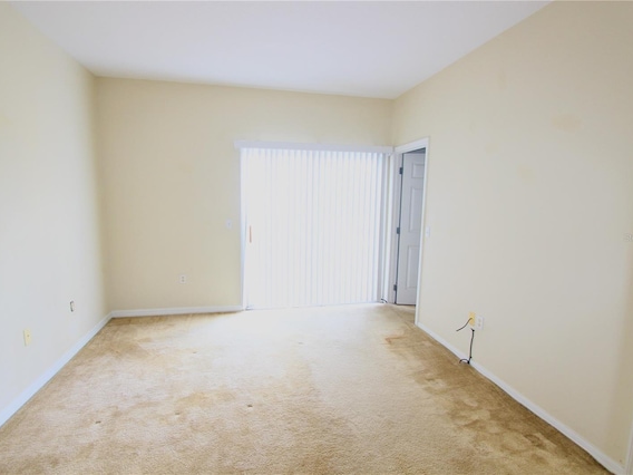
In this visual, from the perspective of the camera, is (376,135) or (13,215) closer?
(13,215)

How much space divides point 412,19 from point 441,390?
262 centimetres

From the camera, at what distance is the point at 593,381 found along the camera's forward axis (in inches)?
73.6

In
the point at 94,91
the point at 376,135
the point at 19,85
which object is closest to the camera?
the point at 19,85

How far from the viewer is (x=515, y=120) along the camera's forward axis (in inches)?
92.1

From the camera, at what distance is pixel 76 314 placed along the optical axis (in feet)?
9.40

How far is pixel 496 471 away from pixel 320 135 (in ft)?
11.1

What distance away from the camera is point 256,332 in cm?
338

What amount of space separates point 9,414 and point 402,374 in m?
2.71

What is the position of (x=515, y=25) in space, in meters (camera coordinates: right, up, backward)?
(1.37, 1.46, -2.29)

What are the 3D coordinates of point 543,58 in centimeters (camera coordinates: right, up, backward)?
(144, 113, -211)

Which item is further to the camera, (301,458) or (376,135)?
(376,135)

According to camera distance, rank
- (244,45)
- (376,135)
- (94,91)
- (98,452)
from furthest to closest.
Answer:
(376,135) > (94,91) > (244,45) > (98,452)

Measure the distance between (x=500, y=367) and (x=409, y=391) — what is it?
74 cm

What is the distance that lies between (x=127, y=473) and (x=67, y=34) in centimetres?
297

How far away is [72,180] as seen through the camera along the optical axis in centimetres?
282

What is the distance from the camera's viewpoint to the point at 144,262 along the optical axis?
3638 millimetres

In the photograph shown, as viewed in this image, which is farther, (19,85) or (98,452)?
(19,85)

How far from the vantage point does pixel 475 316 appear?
277 centimetres

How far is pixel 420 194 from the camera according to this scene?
423cm

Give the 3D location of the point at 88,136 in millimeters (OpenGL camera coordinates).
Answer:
(-2227, 986, -3130)

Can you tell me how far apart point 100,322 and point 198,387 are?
1.73 m

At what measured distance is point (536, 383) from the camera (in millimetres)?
2214
